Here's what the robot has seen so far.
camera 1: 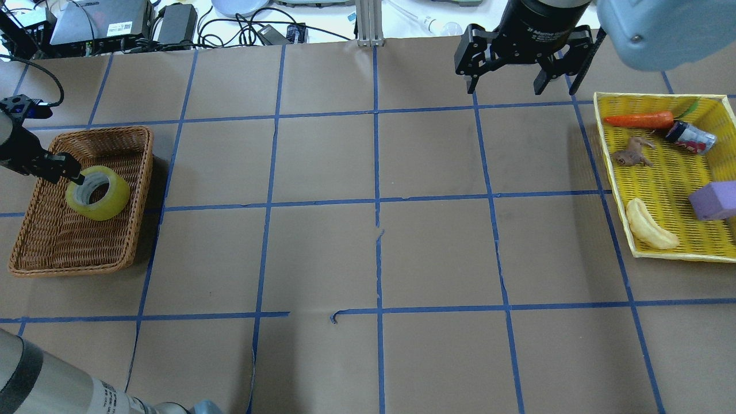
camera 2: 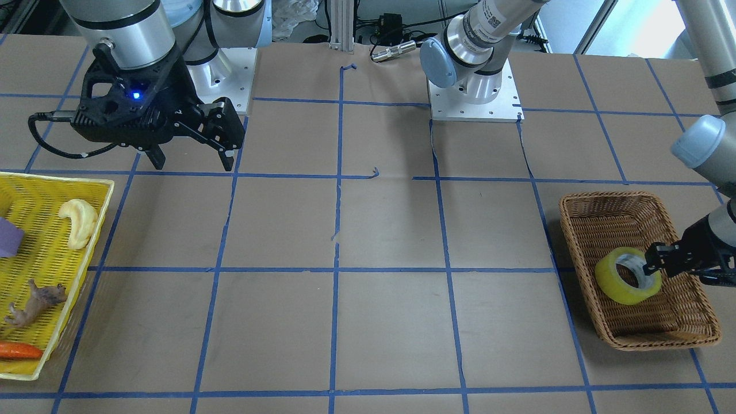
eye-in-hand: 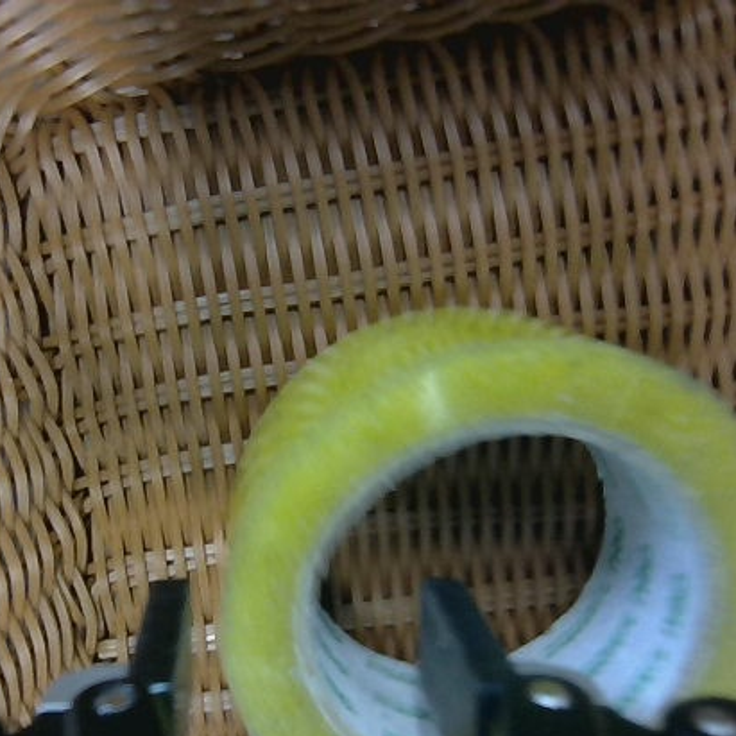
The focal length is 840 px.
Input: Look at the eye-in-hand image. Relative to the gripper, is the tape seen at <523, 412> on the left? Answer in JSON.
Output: {"answer": false}
